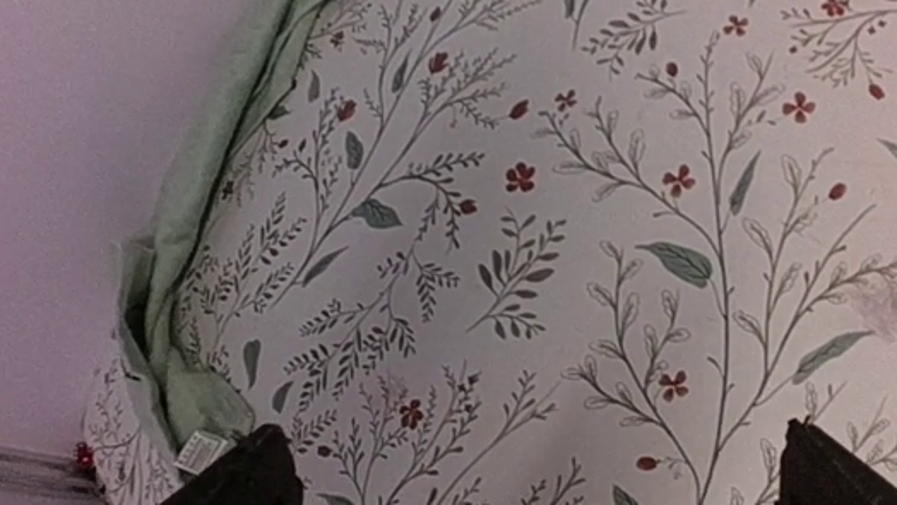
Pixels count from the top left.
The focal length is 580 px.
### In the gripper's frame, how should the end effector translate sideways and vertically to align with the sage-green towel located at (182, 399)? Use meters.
left 0.230, down 0.182

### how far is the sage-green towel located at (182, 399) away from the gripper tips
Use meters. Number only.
0.331

